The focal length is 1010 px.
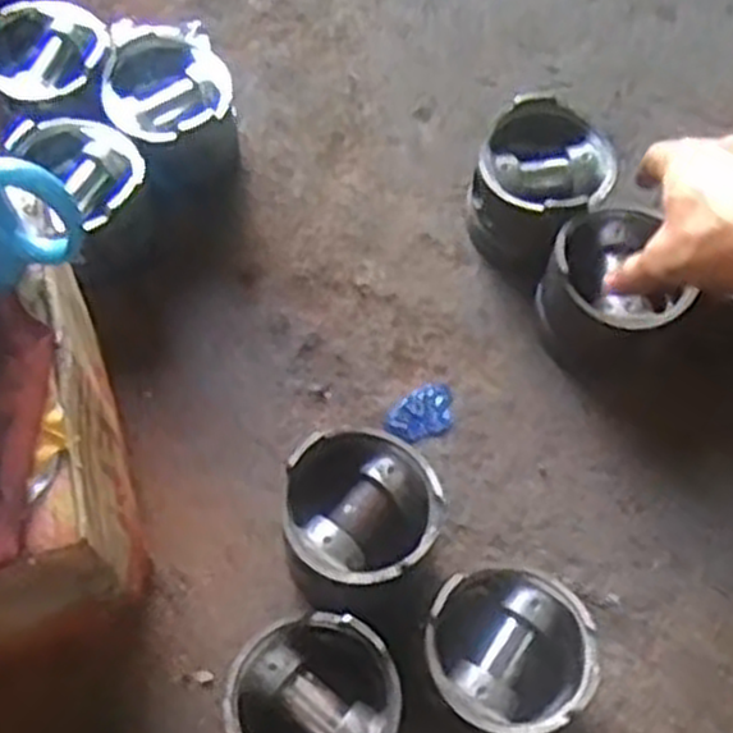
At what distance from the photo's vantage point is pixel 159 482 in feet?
2.180

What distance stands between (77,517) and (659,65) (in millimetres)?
614

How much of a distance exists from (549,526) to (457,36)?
0.425 m

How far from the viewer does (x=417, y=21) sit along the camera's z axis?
856mm

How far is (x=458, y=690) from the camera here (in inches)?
21.55

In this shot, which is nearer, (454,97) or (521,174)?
(521,174)

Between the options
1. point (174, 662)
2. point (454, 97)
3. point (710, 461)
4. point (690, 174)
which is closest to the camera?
point (690, 174)

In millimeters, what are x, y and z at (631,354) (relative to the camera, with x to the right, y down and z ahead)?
(186, -8, 717)

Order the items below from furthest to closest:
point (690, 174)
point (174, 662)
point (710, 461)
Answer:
point (710, 461), point (174, 662), point (690, 174)

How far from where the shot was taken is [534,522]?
0.665m

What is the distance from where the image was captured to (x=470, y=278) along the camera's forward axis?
2.456 feet

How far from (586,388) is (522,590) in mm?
185

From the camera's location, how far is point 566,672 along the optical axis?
577 mm

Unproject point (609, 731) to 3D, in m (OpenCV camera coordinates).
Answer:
(0.147, 0.221, 0.611)

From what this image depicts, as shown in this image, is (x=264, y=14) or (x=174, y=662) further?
(x=264, y=14)

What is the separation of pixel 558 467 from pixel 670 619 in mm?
120

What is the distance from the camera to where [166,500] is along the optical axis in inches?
25.97

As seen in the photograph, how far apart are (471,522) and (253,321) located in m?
0.211

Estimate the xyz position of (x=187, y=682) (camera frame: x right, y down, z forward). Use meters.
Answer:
(-0.110, 0.193, 0.608)

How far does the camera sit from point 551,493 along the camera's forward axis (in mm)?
675

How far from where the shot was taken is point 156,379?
2.296ft

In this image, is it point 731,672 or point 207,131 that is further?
point 207,131

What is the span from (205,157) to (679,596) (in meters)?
0.437
